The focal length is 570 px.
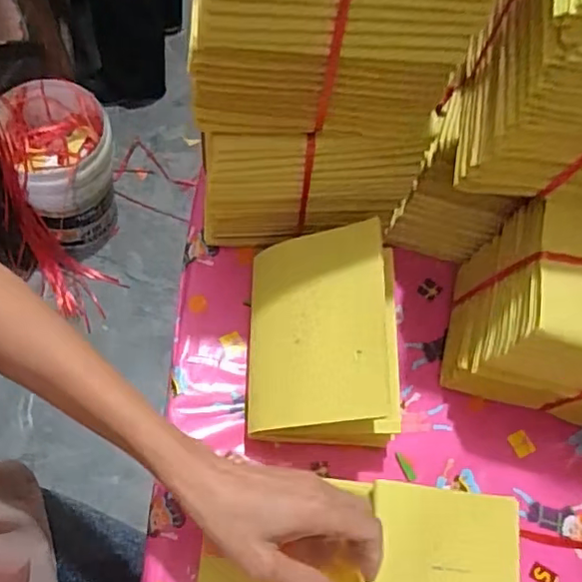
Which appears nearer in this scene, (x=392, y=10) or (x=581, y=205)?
(x=392, y=10)

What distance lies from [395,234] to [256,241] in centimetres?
12.6

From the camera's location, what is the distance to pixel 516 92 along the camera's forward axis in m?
0.38

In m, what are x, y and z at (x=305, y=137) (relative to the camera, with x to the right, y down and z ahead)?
(0.006, -0.100, 0.435)

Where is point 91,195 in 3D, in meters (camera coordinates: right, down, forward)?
(-0.428, -0.190, 1.218)

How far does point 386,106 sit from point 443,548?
0.31 meters

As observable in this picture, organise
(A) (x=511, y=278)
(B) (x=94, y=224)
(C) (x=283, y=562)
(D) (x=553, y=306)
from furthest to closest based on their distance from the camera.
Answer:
(B) (x=94, y=224) > (A) (x=511, y=278) > (D) (x=553, y=306) > (C) (x=283, y=562)

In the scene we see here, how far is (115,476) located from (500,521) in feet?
3.02

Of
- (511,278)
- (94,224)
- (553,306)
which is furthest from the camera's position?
(94,224)

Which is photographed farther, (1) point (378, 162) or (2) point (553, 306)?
(1) point (378, 162)

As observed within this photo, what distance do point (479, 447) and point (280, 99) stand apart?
0.32 metres

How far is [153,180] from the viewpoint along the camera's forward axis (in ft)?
4.90

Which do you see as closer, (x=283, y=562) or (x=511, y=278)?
(x=283, y=562)

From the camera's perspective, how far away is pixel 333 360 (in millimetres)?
426

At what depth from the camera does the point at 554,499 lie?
0.48 metres

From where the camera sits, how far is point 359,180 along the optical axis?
48.1cm

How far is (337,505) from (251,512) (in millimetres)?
55

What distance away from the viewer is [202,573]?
375 millimetres

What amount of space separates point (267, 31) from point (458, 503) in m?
0.34

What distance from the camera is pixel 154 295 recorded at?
1348 millimetres

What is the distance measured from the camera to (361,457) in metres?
0.46

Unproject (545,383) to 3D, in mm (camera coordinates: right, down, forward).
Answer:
(188, 76, 455)

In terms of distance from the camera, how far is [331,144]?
44.1cm
